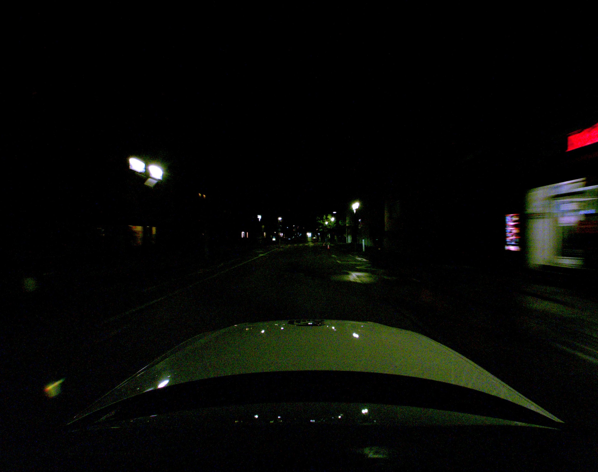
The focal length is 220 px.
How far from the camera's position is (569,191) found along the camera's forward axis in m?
7.22

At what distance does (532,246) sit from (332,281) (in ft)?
21.5

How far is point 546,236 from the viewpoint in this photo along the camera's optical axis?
7196 mm

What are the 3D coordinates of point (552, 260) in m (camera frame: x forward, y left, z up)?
(7.30, -8.12, -0.83)

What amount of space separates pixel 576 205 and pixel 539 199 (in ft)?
5.78

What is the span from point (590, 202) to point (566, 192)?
1.19m

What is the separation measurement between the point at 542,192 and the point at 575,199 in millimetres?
1170

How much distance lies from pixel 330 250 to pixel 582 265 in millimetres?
18085

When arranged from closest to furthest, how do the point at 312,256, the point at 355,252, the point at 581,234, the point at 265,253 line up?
1. the point at 581,234
2. the point at 312,256
3. the point at 355,252
4. the point at 265,253

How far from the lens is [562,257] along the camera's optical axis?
710 centimetres

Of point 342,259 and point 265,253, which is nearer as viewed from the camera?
point 342,259

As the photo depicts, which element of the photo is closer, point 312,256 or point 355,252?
point 312,256

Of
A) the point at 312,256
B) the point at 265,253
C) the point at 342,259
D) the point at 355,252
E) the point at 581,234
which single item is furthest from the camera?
the point at 265,253

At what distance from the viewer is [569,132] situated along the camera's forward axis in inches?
101

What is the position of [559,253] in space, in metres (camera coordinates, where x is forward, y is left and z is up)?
(7.55, -8.65, -0.62)

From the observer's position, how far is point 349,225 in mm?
36197

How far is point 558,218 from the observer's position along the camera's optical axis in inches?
282

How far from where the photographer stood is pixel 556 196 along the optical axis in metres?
6.94

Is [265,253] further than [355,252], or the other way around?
[265,253]

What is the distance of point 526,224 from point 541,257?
3.69ft

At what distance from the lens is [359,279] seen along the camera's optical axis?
7.84 m

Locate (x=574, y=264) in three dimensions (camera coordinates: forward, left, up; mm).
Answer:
(6064, -7362, -794)

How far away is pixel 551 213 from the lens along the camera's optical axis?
732 cm
